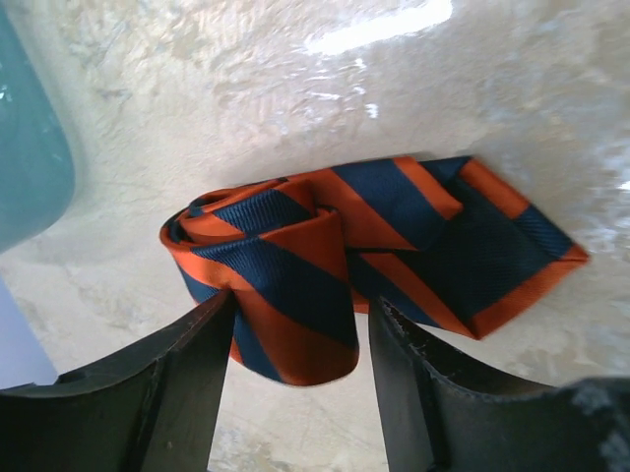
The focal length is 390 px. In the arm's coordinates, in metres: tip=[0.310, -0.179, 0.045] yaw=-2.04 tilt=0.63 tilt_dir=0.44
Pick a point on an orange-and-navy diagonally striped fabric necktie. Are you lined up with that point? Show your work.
Orange-and-navy diagonally striped fabric necktie: at (295, 285)
Spot straight below the gripper: (300, 302)
Gap right in the picture ≈ 0.004 m
Gap up in the picture ≈ 0.016 m
Picture right, in the arm's axes = (cos(yaw), sin(yaw)) = (cos(-2.04), sin(-2.04)) = (-0.452, -0.892)
Picture up, in the arm's axes = (-sin(yaw), cos(yaw)) = (0.892, -0.452)
Move = gap right × picture right + gap up × picture up = 0.004 × (-0.452, -0.892) + 0.016 × (0.892, -0.452) = (0.012, -0.011) m
New position = tip + move = (0.310, -0.179) + (0.012, -0.011) = (0.322, -0.190) m
Length of the move = √(0.012² + (-0.011)²) = 0.016 m
Lined up (within 0.02 m)? 0.016 < 0.02, so yes
